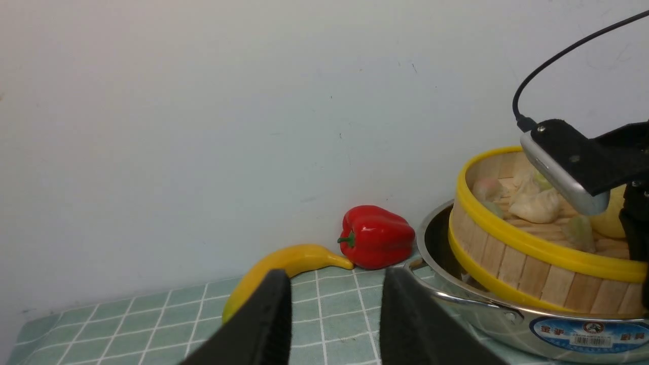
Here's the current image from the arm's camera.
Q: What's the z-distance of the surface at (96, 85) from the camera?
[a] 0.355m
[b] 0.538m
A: [b]
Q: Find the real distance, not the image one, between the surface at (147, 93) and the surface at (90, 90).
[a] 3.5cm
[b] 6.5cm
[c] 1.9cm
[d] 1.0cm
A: [b]
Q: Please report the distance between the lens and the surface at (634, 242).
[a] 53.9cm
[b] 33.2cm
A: [b]
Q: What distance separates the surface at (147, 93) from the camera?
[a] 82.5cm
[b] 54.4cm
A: [b]
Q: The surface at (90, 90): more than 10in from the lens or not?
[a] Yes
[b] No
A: [a]
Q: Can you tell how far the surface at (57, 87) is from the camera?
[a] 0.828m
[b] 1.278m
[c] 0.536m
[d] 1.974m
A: [c]
